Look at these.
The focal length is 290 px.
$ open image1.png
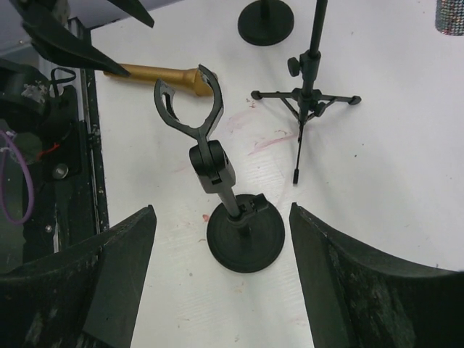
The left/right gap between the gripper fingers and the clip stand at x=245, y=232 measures 23 mm to the right.
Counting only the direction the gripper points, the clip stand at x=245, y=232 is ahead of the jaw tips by 119 mm.
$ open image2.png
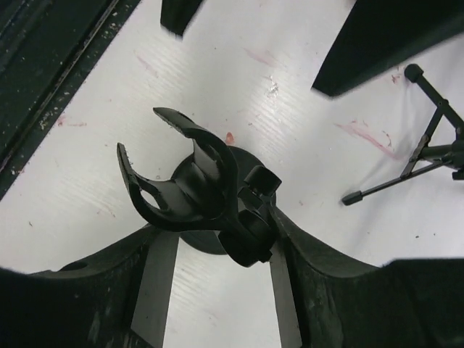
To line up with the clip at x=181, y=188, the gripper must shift left.
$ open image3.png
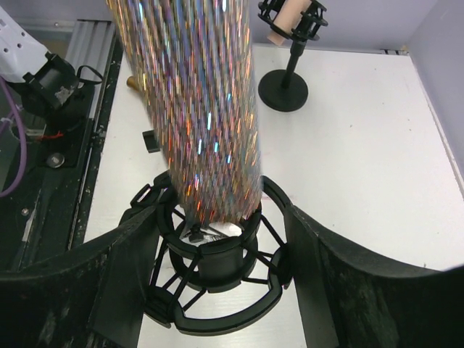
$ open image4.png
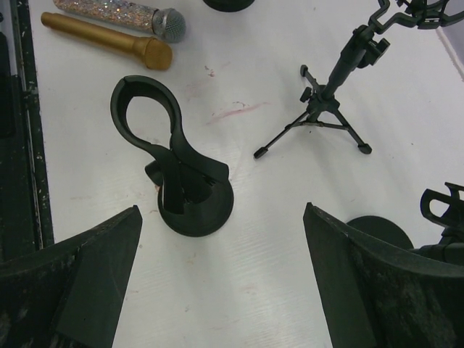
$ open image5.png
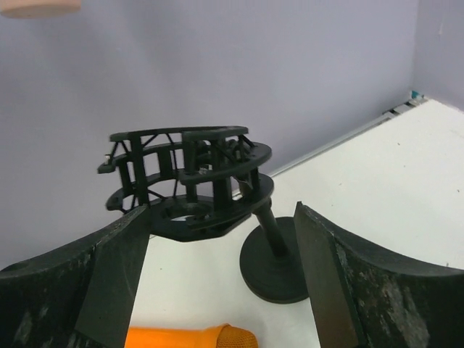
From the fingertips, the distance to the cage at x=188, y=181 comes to 24 mm.
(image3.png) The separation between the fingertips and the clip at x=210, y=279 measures 35 mm.
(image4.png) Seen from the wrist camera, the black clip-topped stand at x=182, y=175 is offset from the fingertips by 29 mm to the left.
